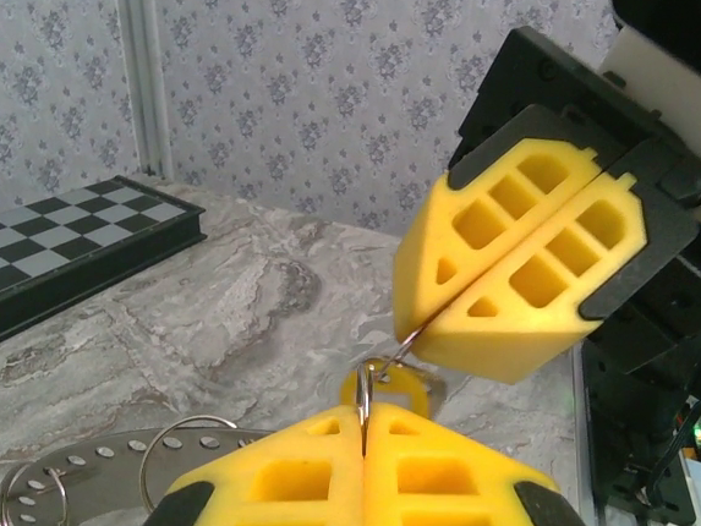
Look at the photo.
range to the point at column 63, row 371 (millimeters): 432
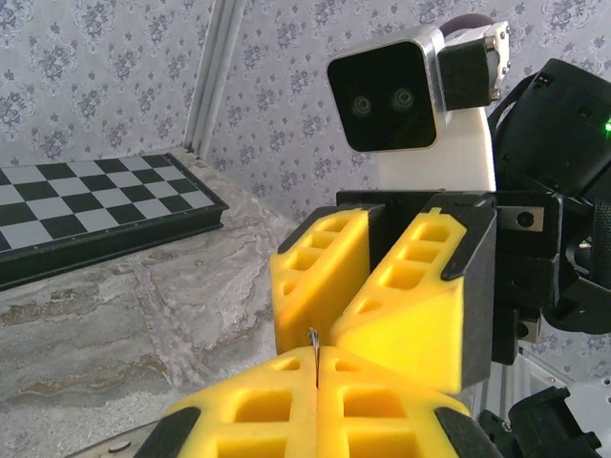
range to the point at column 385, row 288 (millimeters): 106
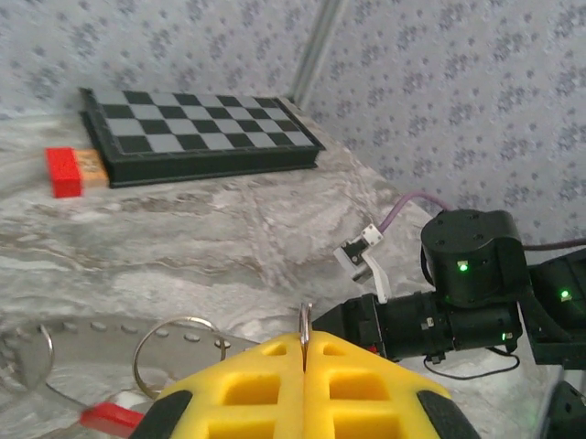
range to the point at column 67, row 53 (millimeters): 503
